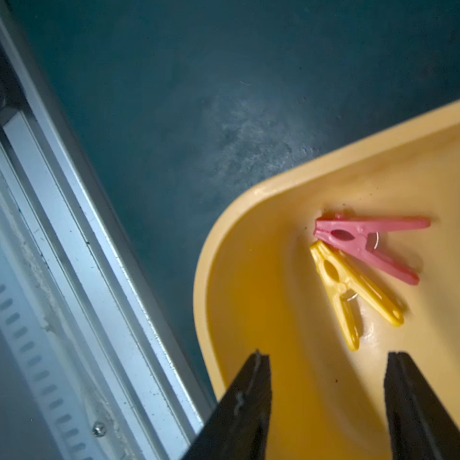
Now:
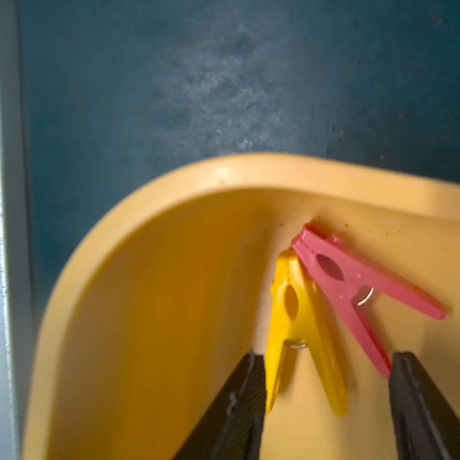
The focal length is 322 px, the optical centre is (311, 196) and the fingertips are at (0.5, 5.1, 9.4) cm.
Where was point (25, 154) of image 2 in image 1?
[144, 275]
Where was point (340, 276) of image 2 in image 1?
[351, 236]
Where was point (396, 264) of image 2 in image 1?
[386, 210]
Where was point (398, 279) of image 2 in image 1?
[390, 218]
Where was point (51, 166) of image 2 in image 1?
[161, 273]
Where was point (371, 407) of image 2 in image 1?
[421, 310]
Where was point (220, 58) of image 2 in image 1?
[221, 151]
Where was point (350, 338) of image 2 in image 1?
[381, 272]
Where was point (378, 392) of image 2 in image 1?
[420, 299]
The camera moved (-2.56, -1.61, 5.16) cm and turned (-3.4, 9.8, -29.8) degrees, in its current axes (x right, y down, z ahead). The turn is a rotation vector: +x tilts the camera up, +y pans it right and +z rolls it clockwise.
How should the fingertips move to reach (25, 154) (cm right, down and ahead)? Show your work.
In image 1: (144, 275)
Lens distortion: small, but non-square pixels can throw off triangulation
Estimated depth ~ 14.4 cm
Right of the camera = (x - centre x) * depth / focal length = (25 - 311) * 14.4 / 322 = -12.8 cm
Down from the camera = (y - centre y) * depth / focal length = (154 - 196) * 14.4 / 322 = -1.9 cm
Offset = (right, down, depth) - fingertips = (-12.8, -1.9, 14.4) - (0.5, 5.1, 9.4) = (-13.3, -7.0, 5.0) cm
If I closed now, would that point be between the fingertips? no
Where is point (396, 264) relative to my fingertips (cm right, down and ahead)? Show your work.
In image 1: (386, 210)
Lens distortion: small
Corrected for the turn = (386, 210) rotated by (3.4, -9.8, 29.8) degrees = (320, 212)
Shift in x = 320 - 396 = -76 px
Pixels from centre = 320 - 311 = 9 px
Depth = (focal length * move right - pixels from centre * move ahead) / shift = (322 * (-2.56) - 9 * 5.16) / (-76) = (-824.32 - 46.44) / (-76) = -870.76 / (-76) = 11.5 cm
Right of the camera ~ 3.0 cm
Down from the camera ~ 2.2 cm
Offset = (right, down, depth) - fingertips = (3.0, 2.2, 11.5) - (0.5, 5.1, 9.4) = (2.5, -2.9, 2.1) cm
If I closed now, would that point be between the fingertips? no
